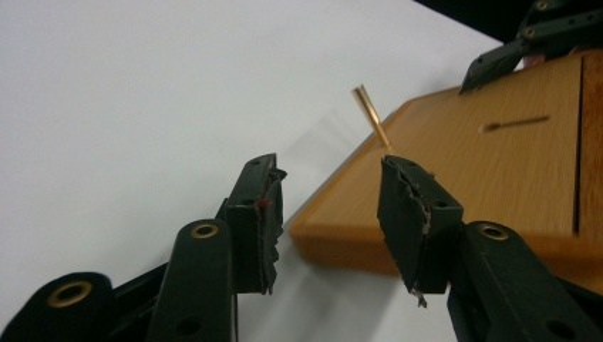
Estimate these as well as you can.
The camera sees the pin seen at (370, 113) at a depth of 21.9 centimeters.
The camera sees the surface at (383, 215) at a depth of 9.9 centimeters.
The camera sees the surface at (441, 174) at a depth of 14.2 centimeters.
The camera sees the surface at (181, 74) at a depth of 23.2 centimeters.
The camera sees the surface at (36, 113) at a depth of 18.1 centimeters.
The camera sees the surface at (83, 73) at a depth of 21.0 centimeters.
